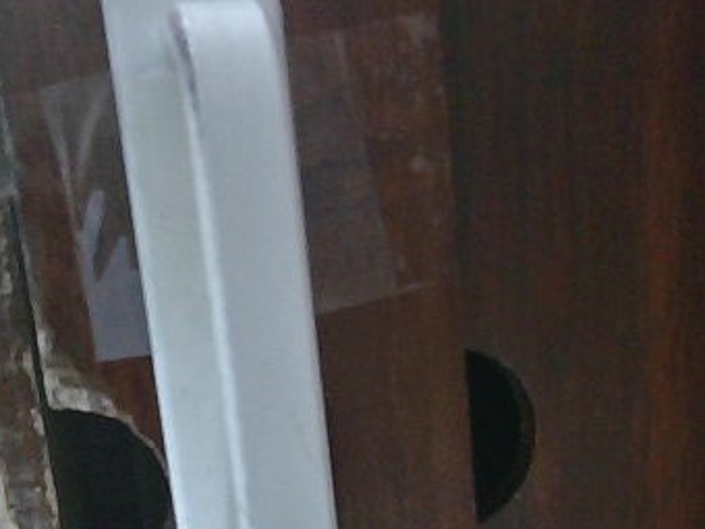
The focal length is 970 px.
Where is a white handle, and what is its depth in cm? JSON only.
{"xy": [193, 19], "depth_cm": 15.0}
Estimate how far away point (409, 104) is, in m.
0.181
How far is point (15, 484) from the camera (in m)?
0.189
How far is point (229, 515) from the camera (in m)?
0.164
